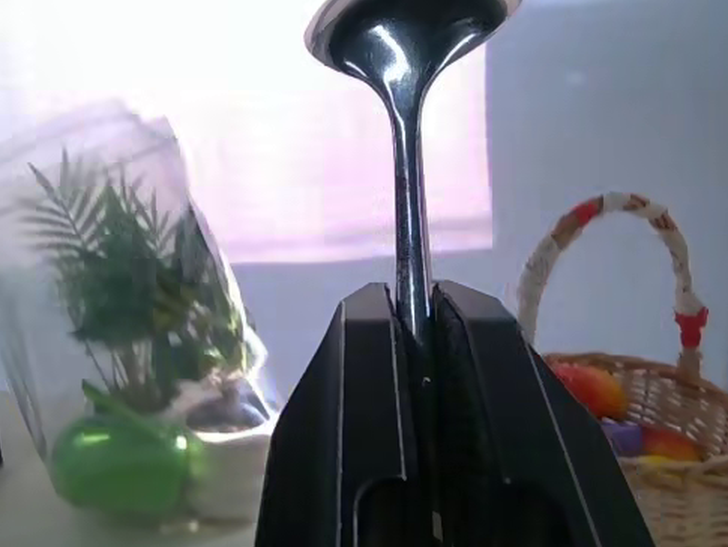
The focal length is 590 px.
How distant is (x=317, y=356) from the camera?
0.073 meters

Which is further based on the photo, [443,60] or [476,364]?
[443,60]

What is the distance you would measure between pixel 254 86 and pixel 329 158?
0.435 ft

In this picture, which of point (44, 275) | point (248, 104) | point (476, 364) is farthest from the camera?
point (248, 104)

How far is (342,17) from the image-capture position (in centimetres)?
11.0

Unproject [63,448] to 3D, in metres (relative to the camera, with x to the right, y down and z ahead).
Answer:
(-0.216, 0.126, 0.411)

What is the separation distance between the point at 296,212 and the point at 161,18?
0.305m

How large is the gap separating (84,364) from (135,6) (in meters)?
0.536

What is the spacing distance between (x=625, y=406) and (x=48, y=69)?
79.5cm

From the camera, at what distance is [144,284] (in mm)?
370

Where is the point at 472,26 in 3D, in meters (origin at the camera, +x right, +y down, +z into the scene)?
(0.020, -0.045, 0.108)

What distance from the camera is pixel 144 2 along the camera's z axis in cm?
72.8

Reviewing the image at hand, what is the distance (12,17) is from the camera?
752 millimetres

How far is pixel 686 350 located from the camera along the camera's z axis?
0.513 metres

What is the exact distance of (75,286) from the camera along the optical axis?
1.173 feet

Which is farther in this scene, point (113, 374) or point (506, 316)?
point (113, 374)

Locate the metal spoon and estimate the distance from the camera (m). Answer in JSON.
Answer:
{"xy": [410, 33], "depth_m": 0.107}

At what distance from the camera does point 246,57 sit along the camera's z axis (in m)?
0.730
